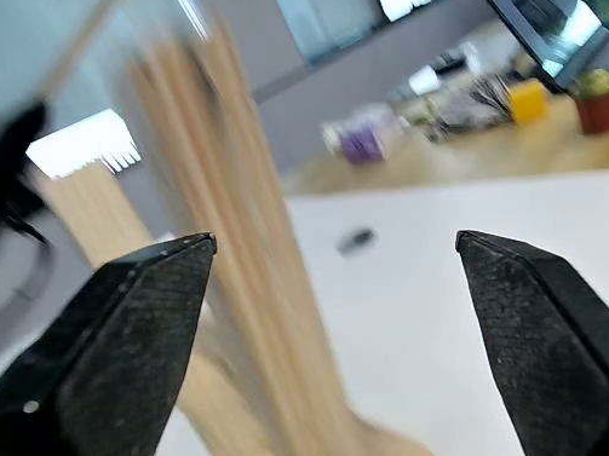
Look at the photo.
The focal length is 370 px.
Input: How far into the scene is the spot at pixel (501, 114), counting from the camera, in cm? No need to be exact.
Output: About 62 cm.
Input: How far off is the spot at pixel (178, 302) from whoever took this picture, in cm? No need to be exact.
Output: 8 cm, roughly.
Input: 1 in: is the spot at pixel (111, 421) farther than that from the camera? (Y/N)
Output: Y
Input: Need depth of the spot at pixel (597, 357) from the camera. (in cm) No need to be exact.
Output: About 5 cm from the camera.
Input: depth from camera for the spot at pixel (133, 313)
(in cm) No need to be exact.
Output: Looks like 7 cm.
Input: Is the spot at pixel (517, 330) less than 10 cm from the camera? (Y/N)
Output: Y
